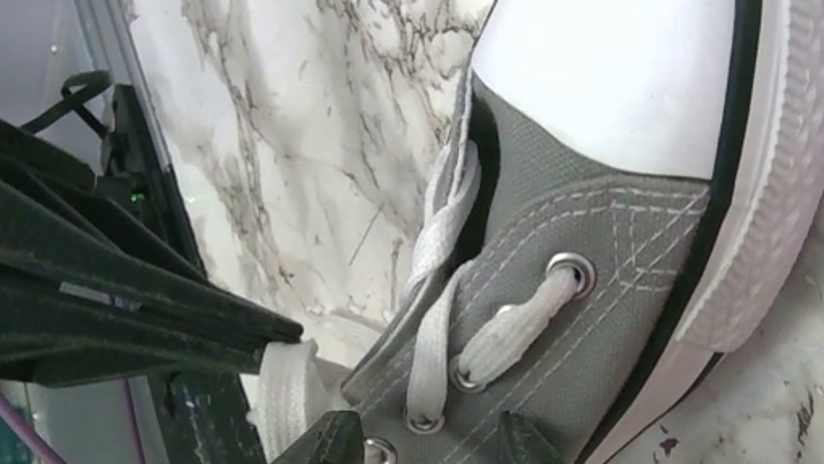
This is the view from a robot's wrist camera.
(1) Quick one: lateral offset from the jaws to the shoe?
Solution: Right 0.036m
